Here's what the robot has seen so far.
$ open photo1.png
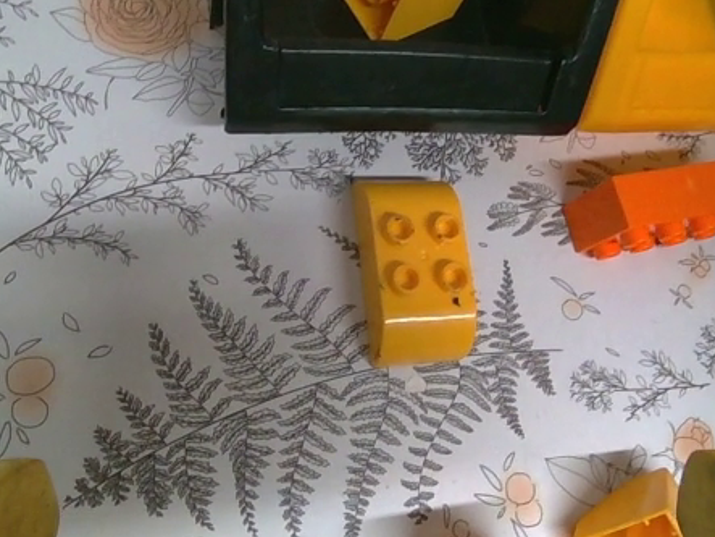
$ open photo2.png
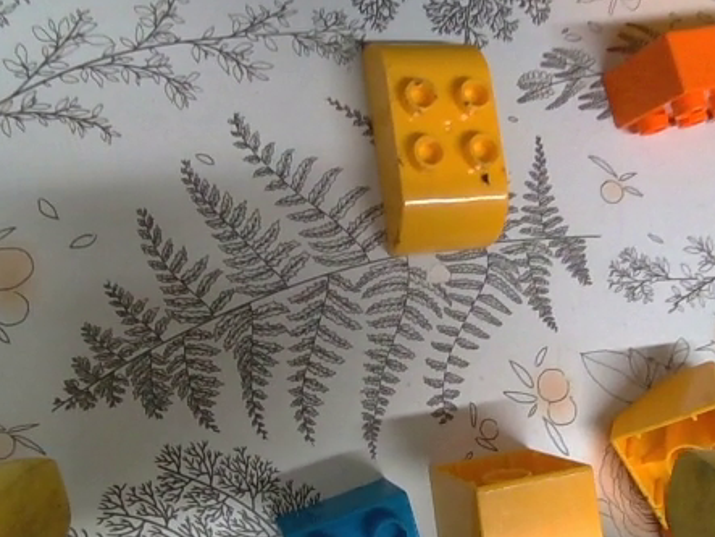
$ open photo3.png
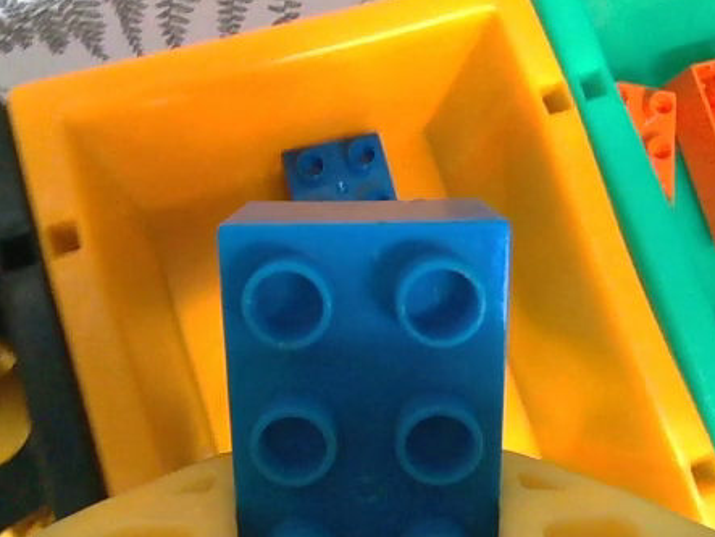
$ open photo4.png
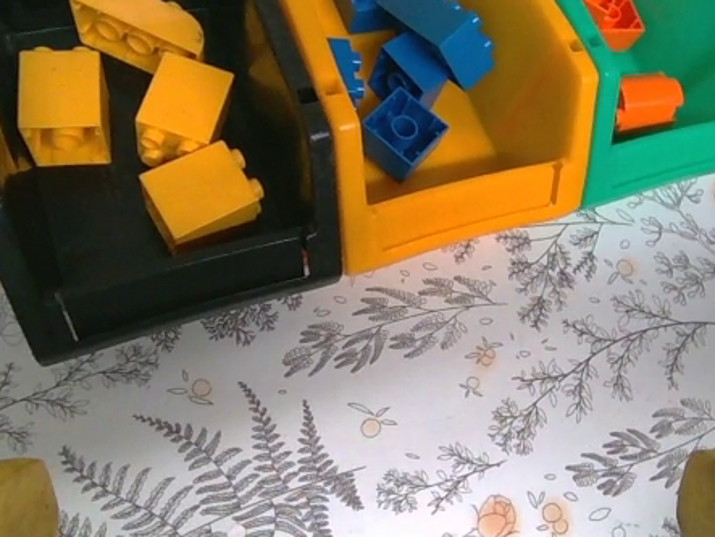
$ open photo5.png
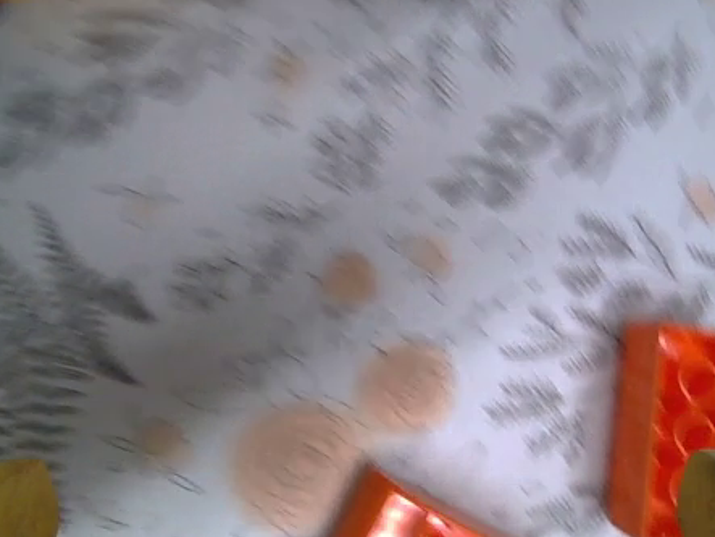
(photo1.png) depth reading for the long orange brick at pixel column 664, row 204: 21.6 cm
